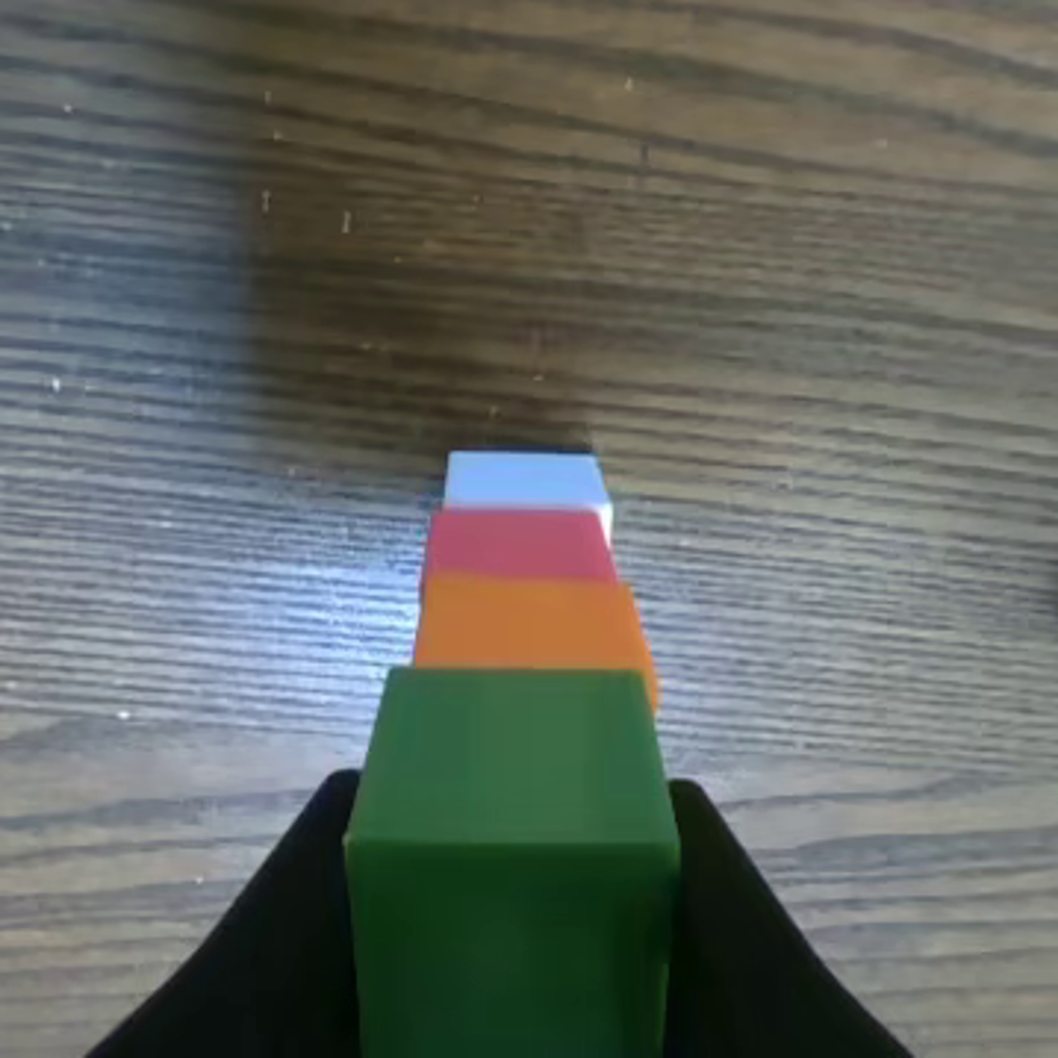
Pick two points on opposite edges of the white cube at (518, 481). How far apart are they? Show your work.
Real span ≈ 2.7 cm
Edge pixels: (449, 469), (609, 498)
Apparent span = √((609 − 449)² + (498 − 469)²) = 163 px
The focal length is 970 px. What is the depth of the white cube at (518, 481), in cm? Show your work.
Depth = focal length × real span / apparent span = 970 × 2.7 / 163 = 16.1 cm
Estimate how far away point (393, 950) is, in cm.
7.8
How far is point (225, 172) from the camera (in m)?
0.153
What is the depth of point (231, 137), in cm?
15.2
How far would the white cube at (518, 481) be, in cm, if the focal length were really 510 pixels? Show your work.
Depth = focal length × real span / apparent span = 510 × 2.7 / 163 = 8.4 cm
